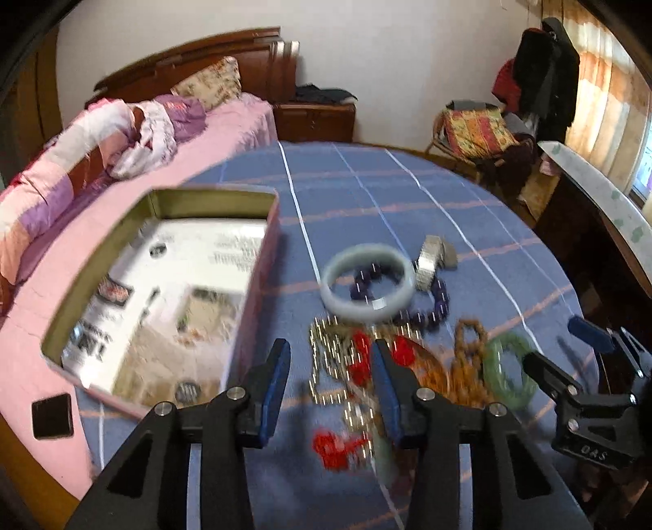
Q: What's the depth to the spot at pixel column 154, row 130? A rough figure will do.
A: 67 centimetres
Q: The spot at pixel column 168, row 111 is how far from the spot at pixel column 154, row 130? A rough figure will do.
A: 17 centimetres
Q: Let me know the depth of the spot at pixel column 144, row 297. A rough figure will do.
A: 17 centimetres
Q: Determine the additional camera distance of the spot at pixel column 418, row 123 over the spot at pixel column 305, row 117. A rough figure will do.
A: 35 centimetres
